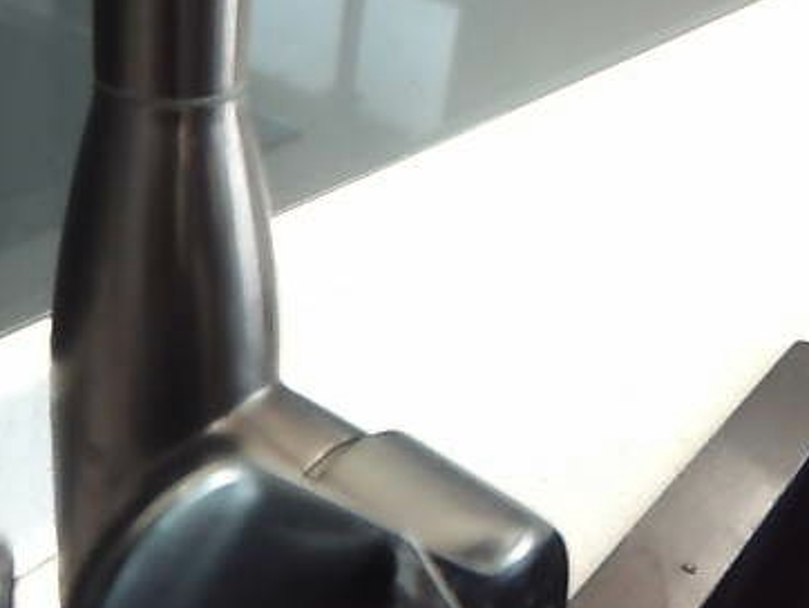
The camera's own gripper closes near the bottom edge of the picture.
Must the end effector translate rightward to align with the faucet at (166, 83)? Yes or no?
No

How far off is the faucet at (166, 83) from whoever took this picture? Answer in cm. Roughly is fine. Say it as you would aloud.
Sixteen centimetres

